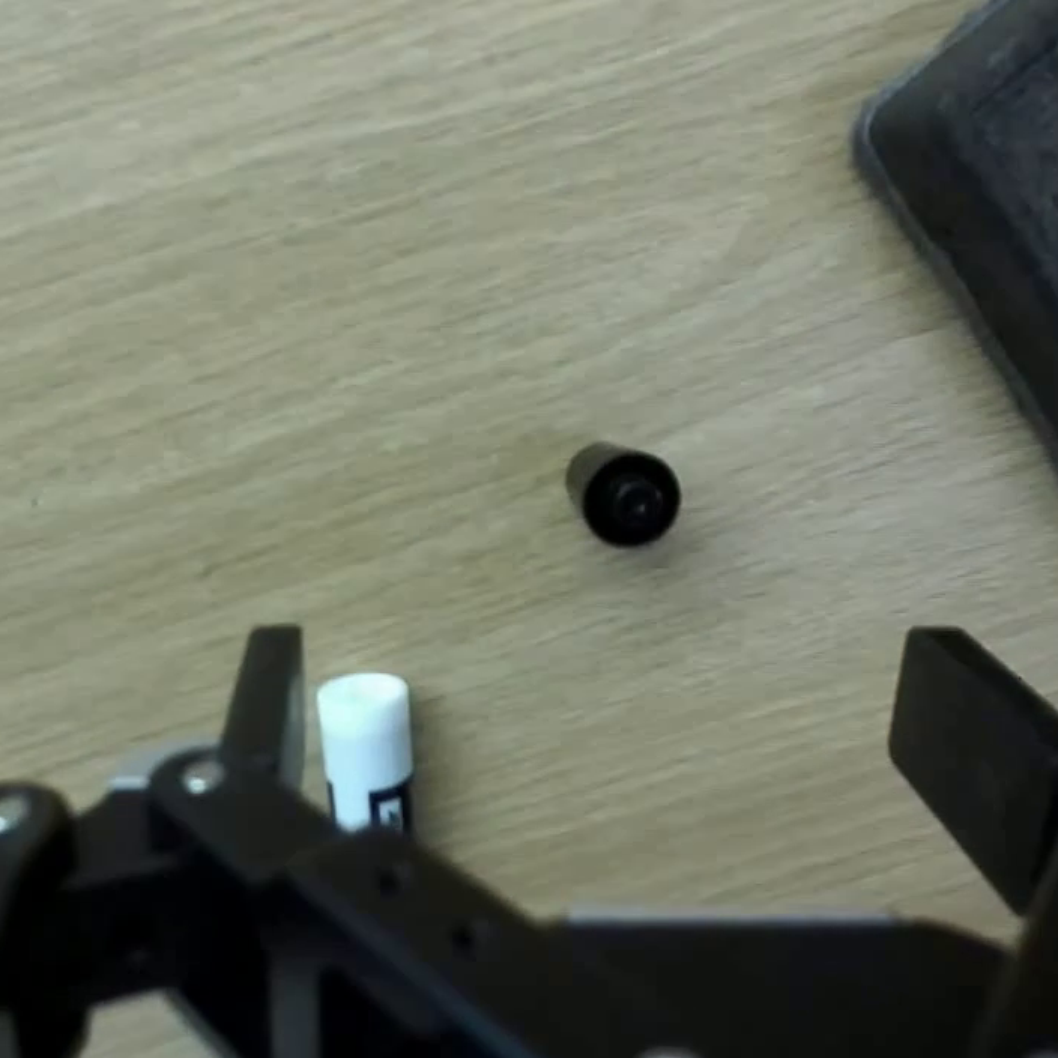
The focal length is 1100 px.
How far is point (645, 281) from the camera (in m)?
0.219
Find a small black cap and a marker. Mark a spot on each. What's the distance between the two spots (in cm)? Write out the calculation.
Small black cap: at (624, 490), depth ≈ 19.8 cm
Marker: at (362, 701), depth ≈ 22.1 cm
Difference across the image ≈ 6.3 cm
Depth difference = 22.1 − 19.8 = 2.3 cm
Distance = √(difference across the image² + depth difference²) = √(6.3² + 2.3²) = 6.7 cm
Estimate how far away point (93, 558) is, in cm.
22.4
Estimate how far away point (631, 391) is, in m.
0.223
